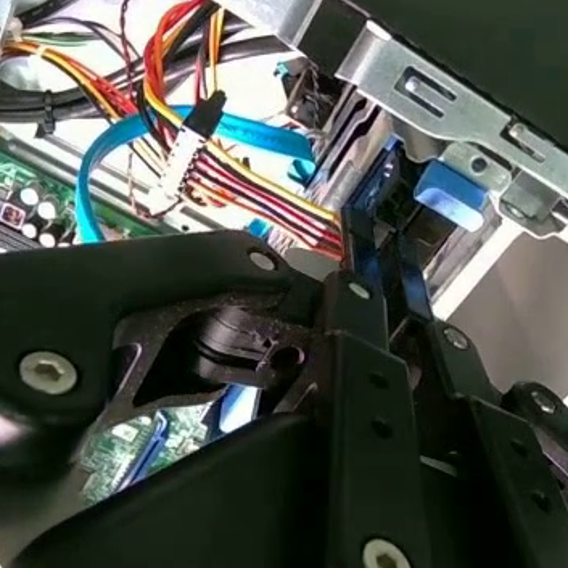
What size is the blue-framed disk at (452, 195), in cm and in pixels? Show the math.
Physical size ≈ 1.6 cm
Edge pixels: (420, 176), (479, 212)
Size in the image = √((479 - 420)² + (212 - 176)²) = 69 px
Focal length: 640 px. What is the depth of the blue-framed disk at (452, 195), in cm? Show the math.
Distance from the camera = focal length × physical size / size in the image = 640 × 1.6 / 69 = 14.8 cm
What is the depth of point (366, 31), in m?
0.119
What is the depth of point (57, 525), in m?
0.064
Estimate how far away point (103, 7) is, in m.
0.268
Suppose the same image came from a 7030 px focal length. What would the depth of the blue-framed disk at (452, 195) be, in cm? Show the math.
Distance from the camera = focal length × physical size / size in the image = 7030 × 1.6 / 69 = 163.0 cm
